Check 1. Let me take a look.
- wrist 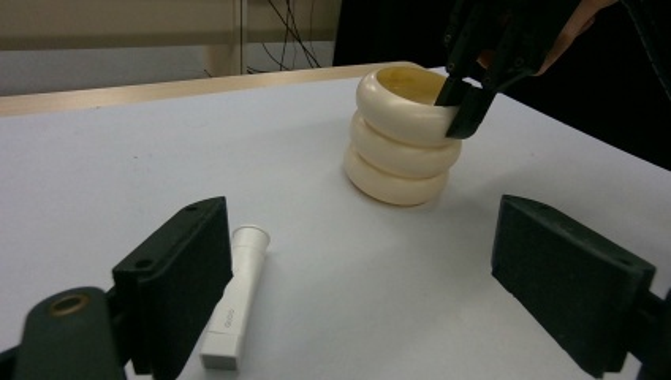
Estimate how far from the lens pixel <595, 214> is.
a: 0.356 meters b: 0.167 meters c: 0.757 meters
a
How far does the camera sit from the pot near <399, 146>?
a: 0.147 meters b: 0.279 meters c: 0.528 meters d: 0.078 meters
b
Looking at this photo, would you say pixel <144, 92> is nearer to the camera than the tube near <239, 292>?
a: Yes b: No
b
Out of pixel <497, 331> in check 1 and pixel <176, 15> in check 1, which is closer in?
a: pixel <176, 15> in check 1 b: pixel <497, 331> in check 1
b
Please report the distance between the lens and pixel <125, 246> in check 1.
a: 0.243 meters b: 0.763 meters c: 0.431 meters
a
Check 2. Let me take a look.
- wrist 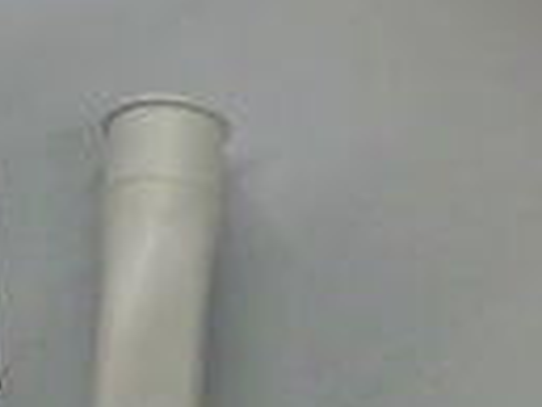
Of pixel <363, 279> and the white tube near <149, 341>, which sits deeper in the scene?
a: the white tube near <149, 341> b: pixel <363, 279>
b
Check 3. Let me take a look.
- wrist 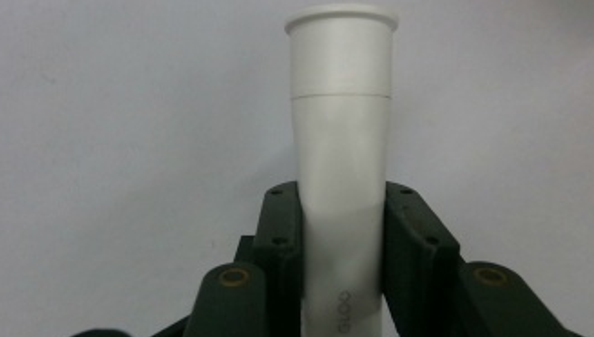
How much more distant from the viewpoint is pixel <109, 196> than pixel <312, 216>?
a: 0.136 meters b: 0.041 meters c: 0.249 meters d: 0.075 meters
d
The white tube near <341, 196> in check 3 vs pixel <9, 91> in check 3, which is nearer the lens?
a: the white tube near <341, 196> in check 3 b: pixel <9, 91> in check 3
a
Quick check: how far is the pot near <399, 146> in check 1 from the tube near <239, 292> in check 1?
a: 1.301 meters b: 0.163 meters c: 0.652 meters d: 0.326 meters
b
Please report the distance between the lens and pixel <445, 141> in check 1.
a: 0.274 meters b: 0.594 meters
a
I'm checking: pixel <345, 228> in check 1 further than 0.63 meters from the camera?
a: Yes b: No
b
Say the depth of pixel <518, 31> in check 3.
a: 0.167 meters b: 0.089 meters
a
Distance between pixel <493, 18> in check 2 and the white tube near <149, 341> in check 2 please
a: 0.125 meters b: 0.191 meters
a
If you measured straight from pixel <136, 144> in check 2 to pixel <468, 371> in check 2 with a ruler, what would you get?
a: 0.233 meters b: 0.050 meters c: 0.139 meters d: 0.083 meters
d
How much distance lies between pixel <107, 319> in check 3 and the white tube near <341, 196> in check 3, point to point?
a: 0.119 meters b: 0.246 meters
a
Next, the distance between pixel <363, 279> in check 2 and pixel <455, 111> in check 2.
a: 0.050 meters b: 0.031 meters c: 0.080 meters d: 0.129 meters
a
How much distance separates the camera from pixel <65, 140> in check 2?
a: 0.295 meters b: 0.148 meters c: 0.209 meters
c
